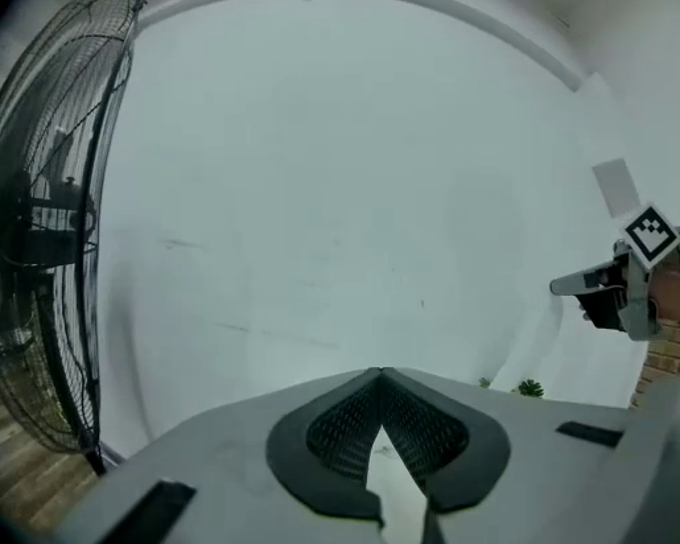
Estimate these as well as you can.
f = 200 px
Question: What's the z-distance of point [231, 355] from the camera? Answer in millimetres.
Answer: 395 millimetres

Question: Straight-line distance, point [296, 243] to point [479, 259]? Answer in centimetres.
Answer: 39.5 centimetres

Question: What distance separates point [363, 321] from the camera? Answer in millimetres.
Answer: 385 millimetres

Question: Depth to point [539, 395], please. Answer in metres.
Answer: 0.302 metres

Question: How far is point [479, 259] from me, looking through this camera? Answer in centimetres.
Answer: 37.4 centimetres

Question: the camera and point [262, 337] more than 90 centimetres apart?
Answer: nope

